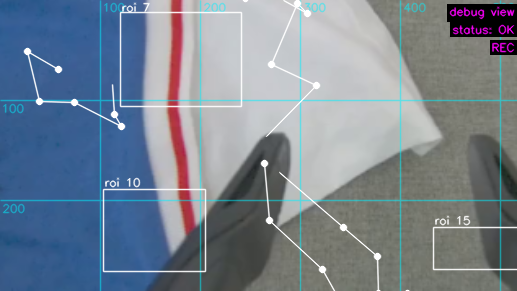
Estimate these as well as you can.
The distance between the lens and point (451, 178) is 18.5 cm.
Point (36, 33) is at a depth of 20.4 cm.
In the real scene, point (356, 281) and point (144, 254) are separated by 8.3 cm, point to point.
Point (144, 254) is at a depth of 18.7 cm.
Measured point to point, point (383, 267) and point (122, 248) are 10.2 cm apart.
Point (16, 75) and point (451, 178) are 18.2 cm apart.
